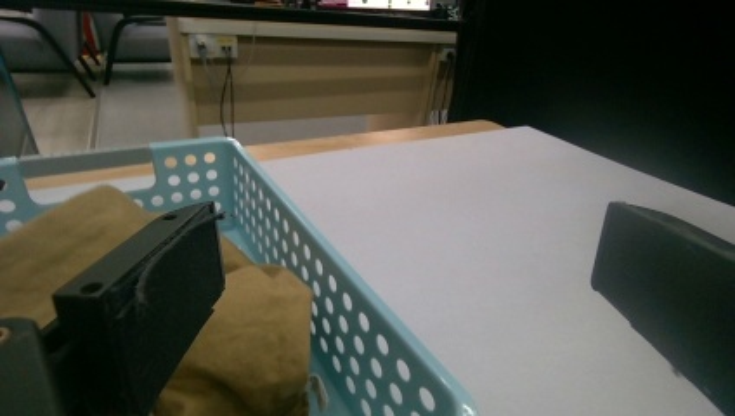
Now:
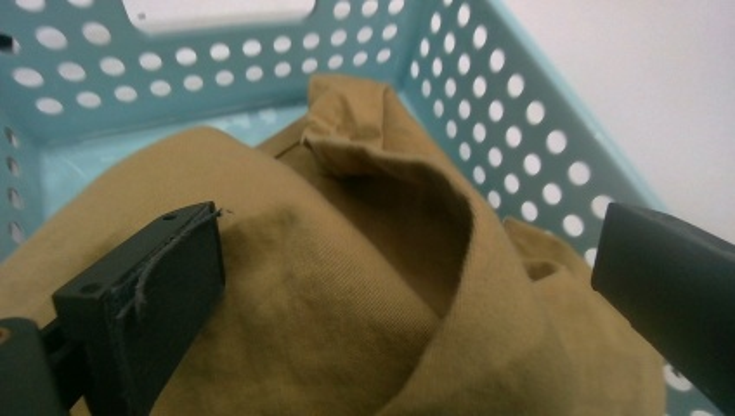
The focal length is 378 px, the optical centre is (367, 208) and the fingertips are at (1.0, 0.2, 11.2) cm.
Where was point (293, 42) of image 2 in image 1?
[145, 202]
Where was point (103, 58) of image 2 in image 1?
[9, 220]
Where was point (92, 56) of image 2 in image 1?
[2, 219]
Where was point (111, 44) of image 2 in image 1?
[15, 211]
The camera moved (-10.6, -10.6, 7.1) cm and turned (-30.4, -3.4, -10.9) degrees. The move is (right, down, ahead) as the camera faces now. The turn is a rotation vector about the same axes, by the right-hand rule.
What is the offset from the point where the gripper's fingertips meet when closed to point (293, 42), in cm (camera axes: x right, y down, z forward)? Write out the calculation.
In image 1: (145, 202)
Lens distortion: small
Corrected for the turn = (145, 202) rotated by (30.4, 3.4, 10.9) degrees = (161, -68)
Disparity in x = 161 - 293 = -132 px
Pixels from centre = 161 - 367 = -206 px
Depth = (focal length * move right - pixels from centre * move ahead) / disparity = (378 * (-10.6) - (-206) * 7.1) / (-132) = (-4006.8 - (-1462.6)) / (-132) = -2544.2 / (-132) = 19.3 cm
Right of the camera = (x - centre x) * depth / focal length = (293 - 367) * 19.3 / 378 = -3.8 cm
Down from the camera = (y - centre y) * depth / focal length = (42 - 208) * 19.3 / 378 = -8.5 cm
From the fingertips = (right, down, depth) - fingertips = (-3.8, -8.5, 19.3) - (1.0, 0.2, 11.2) = (-4.8, -8.7, 8.1) cm
Would the fingertips close on that exact spot? no
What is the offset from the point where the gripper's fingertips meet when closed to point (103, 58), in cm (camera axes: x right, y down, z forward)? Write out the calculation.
In image 1: (9, 220)
Lens distortion: small
Corrected for the turn = (9, 220) rotated by (30.4, 3.4, 10.9) degrees = (13, -72)
Disparity in y = -72 - 58 = -130 px
Pixels from centre = -72 - 208 = -280 px
Depth = (focal length * move down - pixels from centre * move ahead) / disparity = (378 * (-10.6) - (-280) * 7.1) / (-130) = (-4006.8 - (-1988)) / (-130) = -2018.8 / (-130) = 15.5 cm
Right of the camera ~ -11.0 cm
Down from the camera ~ -6.2 cm
From the fingertips = (right, down, depth) - fingertips = (-11.0, -6.2, 15.5) - (1.0, 0.2, 11.2) = (-12.0, -6.4, 4.3) cm
Would the fingertips close on that exact spot? no
